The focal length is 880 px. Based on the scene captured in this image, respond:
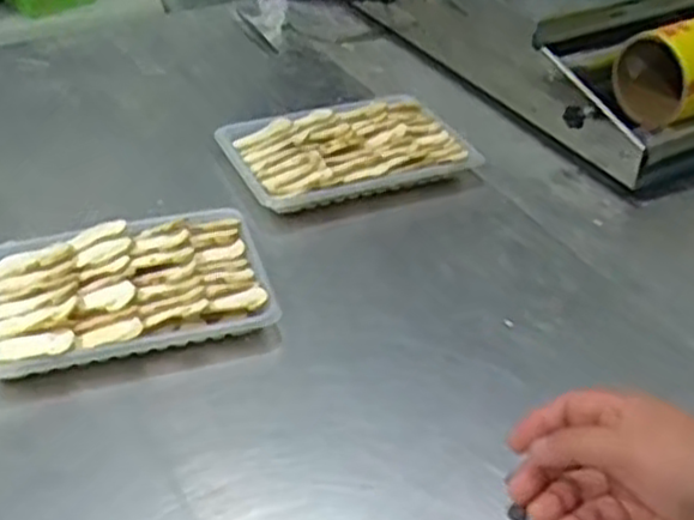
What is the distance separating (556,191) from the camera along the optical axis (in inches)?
30.71

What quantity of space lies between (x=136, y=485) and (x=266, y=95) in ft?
1.723

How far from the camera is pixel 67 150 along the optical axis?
0.811 m

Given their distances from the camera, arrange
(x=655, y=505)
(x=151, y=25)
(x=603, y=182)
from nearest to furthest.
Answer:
(x=655, y=505) → (x=603, y=182) → (x=151, y=25)

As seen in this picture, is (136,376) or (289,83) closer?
(136,376)

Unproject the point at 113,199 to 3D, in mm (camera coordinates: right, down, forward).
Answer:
(-204, -53, 762)

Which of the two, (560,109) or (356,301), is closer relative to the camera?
(356,301)

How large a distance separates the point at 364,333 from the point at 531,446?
156 millimetres

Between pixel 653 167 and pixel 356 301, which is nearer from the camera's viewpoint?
pixel 356 301

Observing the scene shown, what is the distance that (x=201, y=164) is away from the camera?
30.90 inches

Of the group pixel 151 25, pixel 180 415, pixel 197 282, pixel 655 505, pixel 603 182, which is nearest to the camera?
pixel 655 505

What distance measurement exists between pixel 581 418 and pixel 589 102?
15.27 inches

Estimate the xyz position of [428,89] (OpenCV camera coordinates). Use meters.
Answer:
(0.085, -0.178, 0.916)

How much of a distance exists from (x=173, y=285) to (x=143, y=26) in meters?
0.541

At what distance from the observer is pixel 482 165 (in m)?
0.785

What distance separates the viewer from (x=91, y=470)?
0.526 m

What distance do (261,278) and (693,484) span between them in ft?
1.058

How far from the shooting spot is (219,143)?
798 mm

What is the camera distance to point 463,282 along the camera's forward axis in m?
0.669

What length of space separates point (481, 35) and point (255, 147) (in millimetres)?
349

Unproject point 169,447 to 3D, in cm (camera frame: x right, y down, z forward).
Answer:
(-10.8, 11.5, 53.4)

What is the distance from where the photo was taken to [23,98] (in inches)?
34.31

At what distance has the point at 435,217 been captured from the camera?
2.390ft
